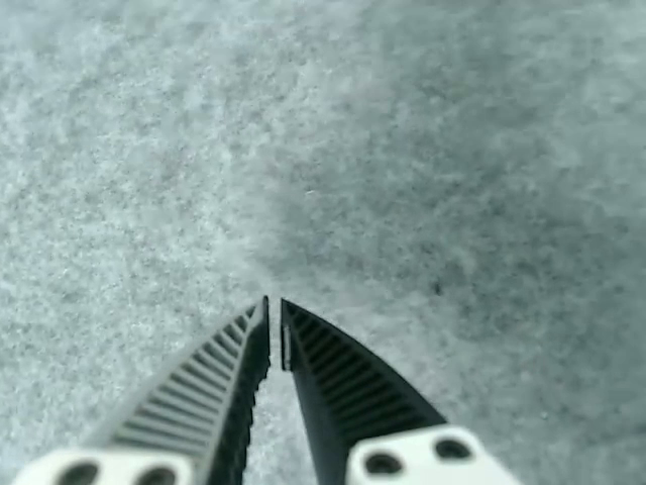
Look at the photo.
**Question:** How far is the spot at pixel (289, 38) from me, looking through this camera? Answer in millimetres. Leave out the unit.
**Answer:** 143

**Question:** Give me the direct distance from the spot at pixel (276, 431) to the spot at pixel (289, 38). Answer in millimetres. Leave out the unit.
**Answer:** 127

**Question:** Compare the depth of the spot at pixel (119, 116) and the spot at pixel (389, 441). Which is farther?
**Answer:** spot at pixel (119, 116)

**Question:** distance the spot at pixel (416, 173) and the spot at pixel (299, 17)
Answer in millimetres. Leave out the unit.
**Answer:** 61

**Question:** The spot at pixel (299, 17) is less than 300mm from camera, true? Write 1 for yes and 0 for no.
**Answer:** 1

